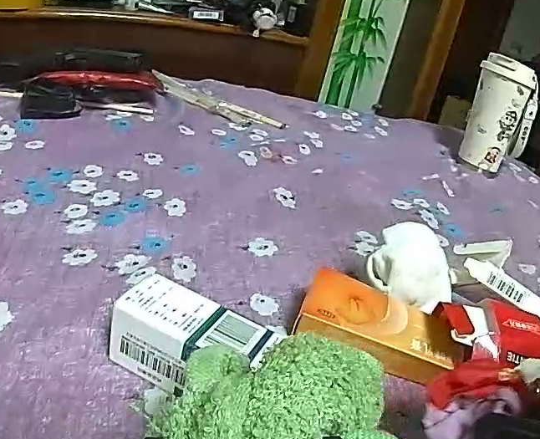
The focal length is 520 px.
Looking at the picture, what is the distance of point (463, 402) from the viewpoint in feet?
0.681

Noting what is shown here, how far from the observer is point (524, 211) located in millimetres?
633

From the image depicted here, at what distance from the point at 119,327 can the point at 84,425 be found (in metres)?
0.048

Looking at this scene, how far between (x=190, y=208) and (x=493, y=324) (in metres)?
0.239

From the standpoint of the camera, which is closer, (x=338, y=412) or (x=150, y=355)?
(x=338, y=412)

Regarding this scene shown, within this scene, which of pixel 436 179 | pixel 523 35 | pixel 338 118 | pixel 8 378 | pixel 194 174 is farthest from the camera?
pixel 523 35

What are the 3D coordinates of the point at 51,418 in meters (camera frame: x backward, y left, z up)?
(-0.195, 0.095, -0.083)

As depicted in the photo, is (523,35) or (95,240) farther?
(523,35)

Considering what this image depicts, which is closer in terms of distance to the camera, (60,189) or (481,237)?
(60,189)

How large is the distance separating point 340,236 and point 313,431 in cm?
31.8

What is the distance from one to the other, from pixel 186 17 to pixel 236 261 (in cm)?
64.9

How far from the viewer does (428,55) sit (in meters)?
1.016

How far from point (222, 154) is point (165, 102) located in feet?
0.557

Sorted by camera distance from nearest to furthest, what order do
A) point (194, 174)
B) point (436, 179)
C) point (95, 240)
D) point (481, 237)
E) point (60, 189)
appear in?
point (95, 240), point (60, 189), point (194, 174), point (481, 237), point (436, 179)

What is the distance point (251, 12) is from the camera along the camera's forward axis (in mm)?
849

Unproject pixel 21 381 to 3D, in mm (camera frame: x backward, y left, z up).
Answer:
(-208, 115, -71)

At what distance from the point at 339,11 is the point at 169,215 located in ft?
2.337

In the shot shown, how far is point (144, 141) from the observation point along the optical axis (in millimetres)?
504

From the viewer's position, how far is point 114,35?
31.87 inches

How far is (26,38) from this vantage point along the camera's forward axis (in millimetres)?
763

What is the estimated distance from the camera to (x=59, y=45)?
2.579 ft

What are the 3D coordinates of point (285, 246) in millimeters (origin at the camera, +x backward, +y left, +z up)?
(-382, -11, -20)

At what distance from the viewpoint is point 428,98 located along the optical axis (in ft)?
3.469
